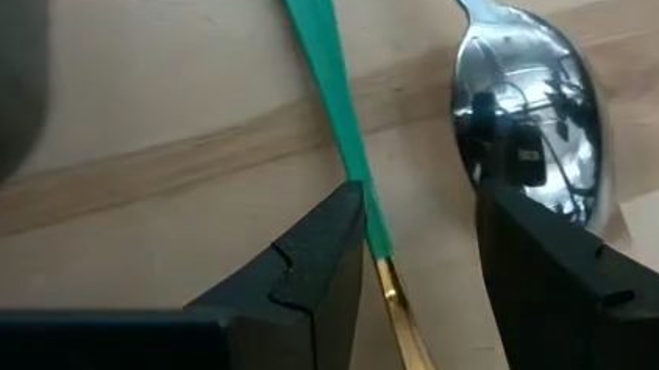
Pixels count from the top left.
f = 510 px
**Question:** Suppose a pointer is wrongly resting on the green-handled utensil seen at <313, 30> instead of the metal spoon seen at <528, 124>. To fix it, should it slide left or right in the picture?
**Answer:** Right.

**Question:** Suppose the robot wants the metal spoon seen at <528, 124> to leave its view as fast as possible. Should it rotate the camera right or left?
**Answer:** Left.

